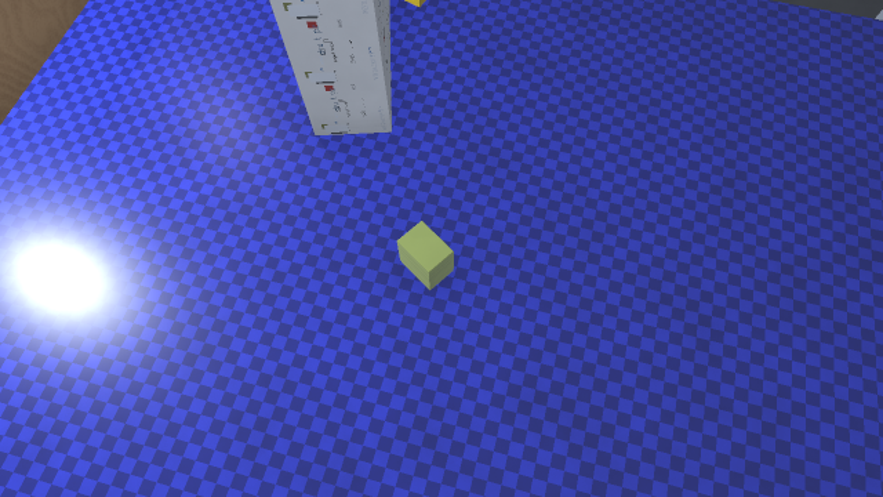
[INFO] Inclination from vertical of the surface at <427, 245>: 90 degrees
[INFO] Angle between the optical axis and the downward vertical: 25 degrees
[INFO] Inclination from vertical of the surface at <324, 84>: 0 degrees
